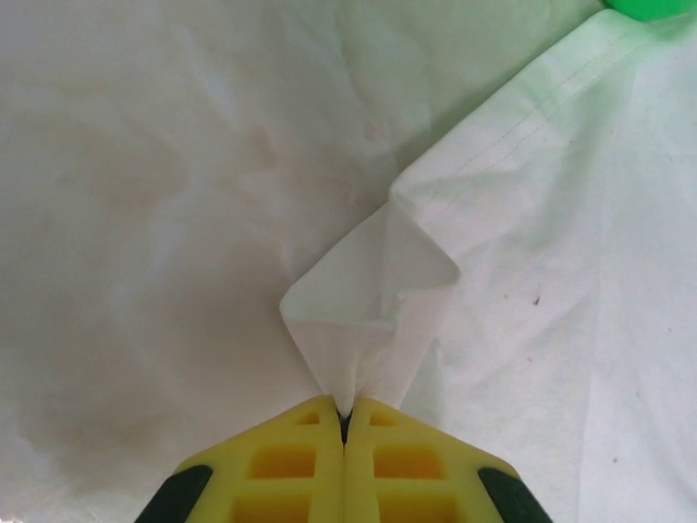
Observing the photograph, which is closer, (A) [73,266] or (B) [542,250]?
(A) [73,266]

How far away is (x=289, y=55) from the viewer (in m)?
0.126

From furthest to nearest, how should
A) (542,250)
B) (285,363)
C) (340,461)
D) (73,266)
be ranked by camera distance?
1. (542,250)
2. (285,363)
3. (73,266)
4. (340,461)

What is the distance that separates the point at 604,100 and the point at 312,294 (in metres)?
0.151

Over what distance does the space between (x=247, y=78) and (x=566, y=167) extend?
0.127 metres

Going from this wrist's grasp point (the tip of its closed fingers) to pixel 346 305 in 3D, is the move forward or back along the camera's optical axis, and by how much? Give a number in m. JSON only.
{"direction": "forward", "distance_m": 0.036}

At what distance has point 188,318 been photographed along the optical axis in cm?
11.5

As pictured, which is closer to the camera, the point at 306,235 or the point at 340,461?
the point at 340,461

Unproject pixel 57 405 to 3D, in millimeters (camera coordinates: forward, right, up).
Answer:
(102, -69, -34)

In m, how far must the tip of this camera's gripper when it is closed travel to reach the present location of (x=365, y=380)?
0.012

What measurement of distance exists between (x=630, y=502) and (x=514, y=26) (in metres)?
0.208

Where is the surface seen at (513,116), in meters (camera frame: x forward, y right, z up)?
(0.157, 0.063, 0.055)

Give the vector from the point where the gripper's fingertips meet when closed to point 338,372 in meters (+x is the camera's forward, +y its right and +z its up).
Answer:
(0.005, -0.002, 0.010)

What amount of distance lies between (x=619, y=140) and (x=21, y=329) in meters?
0.224

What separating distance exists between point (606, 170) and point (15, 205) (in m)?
0.206

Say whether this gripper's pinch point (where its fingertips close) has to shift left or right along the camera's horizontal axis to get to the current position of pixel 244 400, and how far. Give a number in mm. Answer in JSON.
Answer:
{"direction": "left", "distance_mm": 28}

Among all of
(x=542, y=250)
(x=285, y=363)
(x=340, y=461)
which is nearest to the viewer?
(x=340, y=461)

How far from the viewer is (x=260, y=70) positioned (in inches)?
4.84

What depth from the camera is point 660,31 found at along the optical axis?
0.194 metres

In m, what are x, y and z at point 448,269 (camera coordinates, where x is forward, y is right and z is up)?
(0.144, 0.036, -0.002)

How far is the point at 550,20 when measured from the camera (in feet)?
0.558

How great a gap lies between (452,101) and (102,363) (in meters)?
0.136

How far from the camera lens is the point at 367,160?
0.448ft

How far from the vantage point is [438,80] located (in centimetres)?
14.8

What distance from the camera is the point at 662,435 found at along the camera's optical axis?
0.198 metres

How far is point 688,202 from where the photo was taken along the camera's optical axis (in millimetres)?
207

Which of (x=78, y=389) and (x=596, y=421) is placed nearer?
(x=78, y=389)
